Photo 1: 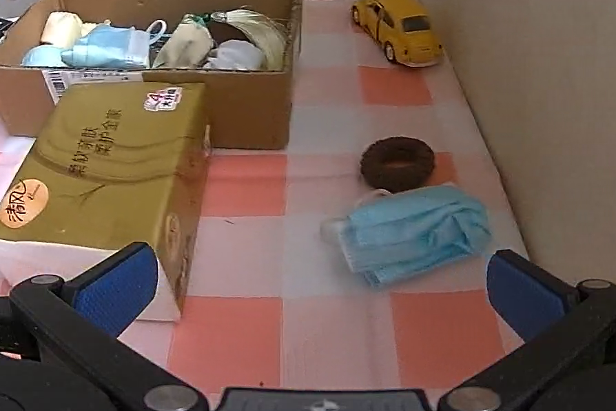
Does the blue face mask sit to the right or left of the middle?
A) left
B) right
B) right
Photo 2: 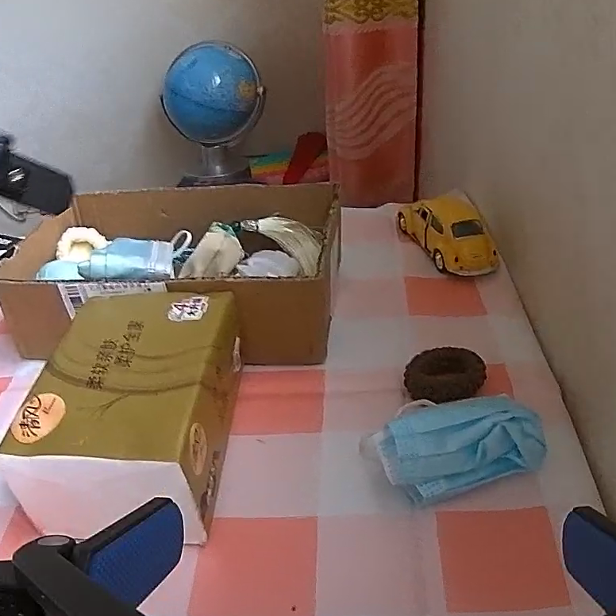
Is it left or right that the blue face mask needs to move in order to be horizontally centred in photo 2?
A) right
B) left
B) left
